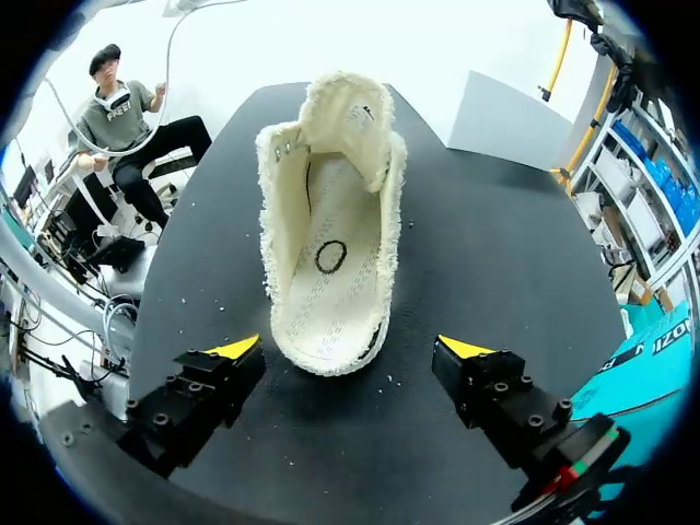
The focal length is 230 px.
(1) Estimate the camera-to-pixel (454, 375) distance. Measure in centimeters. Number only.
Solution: 8.1
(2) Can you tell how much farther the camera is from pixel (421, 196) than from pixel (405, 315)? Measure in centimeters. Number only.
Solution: 7.3
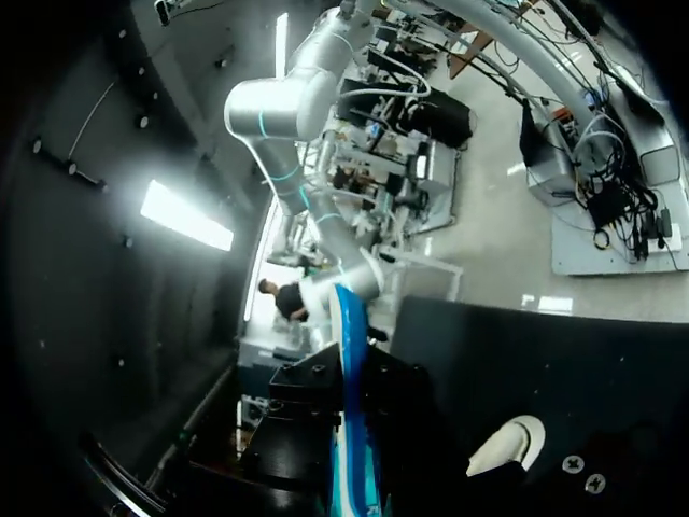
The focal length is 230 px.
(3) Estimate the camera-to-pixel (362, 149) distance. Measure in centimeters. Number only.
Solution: 198.9
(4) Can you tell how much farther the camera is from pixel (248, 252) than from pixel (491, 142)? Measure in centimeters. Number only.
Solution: 399.9
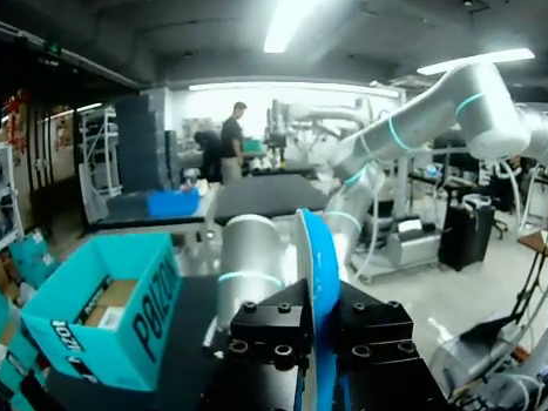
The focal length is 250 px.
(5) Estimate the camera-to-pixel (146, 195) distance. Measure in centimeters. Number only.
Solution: 162.0
